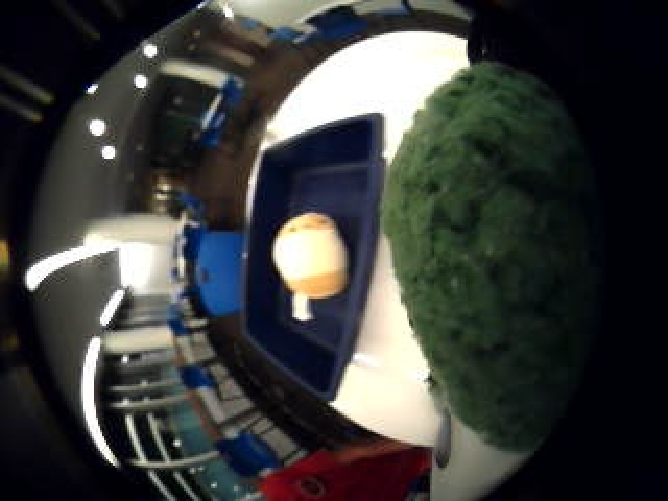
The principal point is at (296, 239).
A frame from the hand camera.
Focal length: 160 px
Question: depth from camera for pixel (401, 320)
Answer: That's 21.4 cm.

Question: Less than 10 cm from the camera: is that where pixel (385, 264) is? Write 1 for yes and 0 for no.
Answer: 0

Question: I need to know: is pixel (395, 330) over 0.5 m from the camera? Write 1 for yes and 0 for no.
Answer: 0

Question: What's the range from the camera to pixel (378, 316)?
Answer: About 24.0 cm from the camera.

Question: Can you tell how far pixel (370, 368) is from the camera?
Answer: Looks like 23.6 cm.

